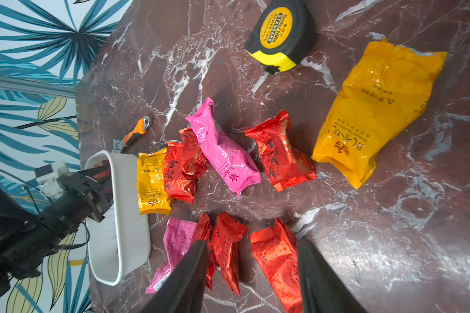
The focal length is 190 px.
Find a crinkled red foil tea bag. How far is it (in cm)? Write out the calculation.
Location: (288, 165)
Edge pixels: (265, 121), (298, 184)
Size in pixels = √((298 - 265)² + (184 - 121)²) = 71 px
Real size ≈ 7.9 cm
Depth = focal length × real size / size in pixels = 190 × 7.9 / 71 = 21.1 cm
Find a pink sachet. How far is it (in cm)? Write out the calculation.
Location: (230, 159)
Edge pixels: (197, 110), (247, 185)
Size in pixels = √((247 - 197)² + (185 - 110)²) = 90 px
Real size ≈ 11.8 cm
Depth = focal length × real size / size in pixels = 190 × 11.8 / 90 = 24.9 cm
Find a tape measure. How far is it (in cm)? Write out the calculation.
Location: (281, 40)
Edge pixels: (267, 6), (314, 42)
Size in pixels = √((314 - 267)² + (42 - 6)²) = 59 px
Real size ≈ 6.6 cm
Depth = focal length × real size / size in pixels = 190 × 6.6 / 59 = 21.3 cm
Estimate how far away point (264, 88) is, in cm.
25.5
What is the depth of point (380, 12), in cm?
18.4
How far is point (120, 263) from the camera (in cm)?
34.4
